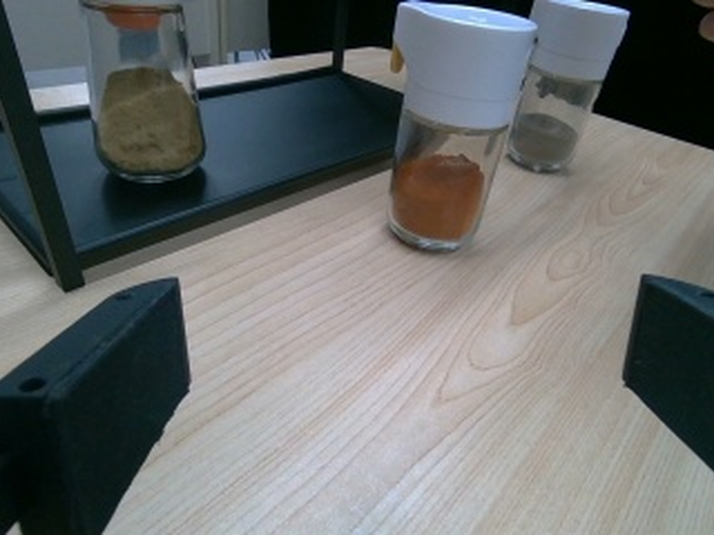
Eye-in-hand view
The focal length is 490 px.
The spot at pixel <608, 219> is less than 55 cm from camera, true? Yes or no?

yes

Find the distance between the spot at pixel <550, 362> and the spot at pixel <608, 219>. Report lengths in centimetres.

Best guess: 19.6 cm.

For the log: distance between the spot at pixel <489, 268> and the spot at pixel <616, 411>? Report lengths in centimetres.

~11.9 cm

Work out how far the spot at pixel <447, 500> is from the spot at pixel <527, 232>. Report lengths in centimetres.

The distance is about 23.3 cm.

Work out how far the spot at pixel <447, 500> is from the camera's viewpoint. Report lengths in centimetres.

Estimated at 19.5 cm.

Could you estimate how far the spot at pixel <489, 268> is from the camera? Report lengths in centimetres.

32.8 cm or so.

I want to know how far the spot at pixel <478, 384> is from the camera. Report lengths in centimetres.

Somewhere near 24.6 cm.

How far away from the viewer does the spot at pixel <550, 362> sit? Report lengths in centimetres.

26.4 cm from the camera.

